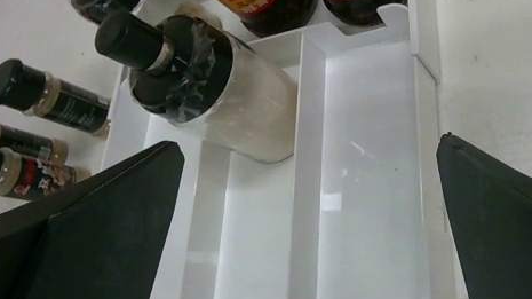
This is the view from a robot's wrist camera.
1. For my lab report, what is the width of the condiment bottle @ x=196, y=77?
Approx. 5.7 centimeters.
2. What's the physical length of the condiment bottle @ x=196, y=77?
Approx. 13.2 centimeters.
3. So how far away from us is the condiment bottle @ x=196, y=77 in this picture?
Approx. 23.3 centimeters.
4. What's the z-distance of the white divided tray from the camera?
Approx. 25.8 centimeters.
